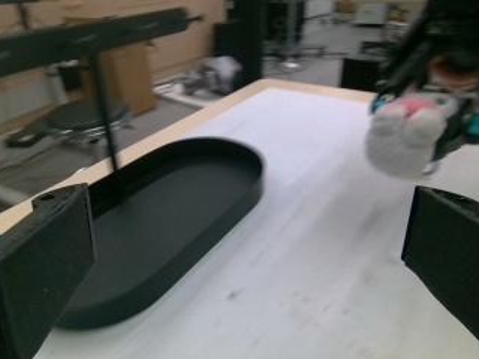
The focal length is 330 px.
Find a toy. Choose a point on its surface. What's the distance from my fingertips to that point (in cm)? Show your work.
Where the fingertips would meet: at (243, 201), depth ≈ 11.4 cm
Toy: at (406, 135), depth ≈ 21.8 cm
Forward = object depth - fingertip depth = 21.8 - 11.4 = 10.4 cm
Right of the fingertips ≈ 11.9 cm
Down from the fingertips ≈ -3.7 cm
Distance = √(forward² + right² + down²) = √(10.4² + 11.9² + (-3.7)²) = 16.2 cm
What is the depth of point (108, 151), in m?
0.35
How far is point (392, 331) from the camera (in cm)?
23.3
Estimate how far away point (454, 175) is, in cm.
38.9
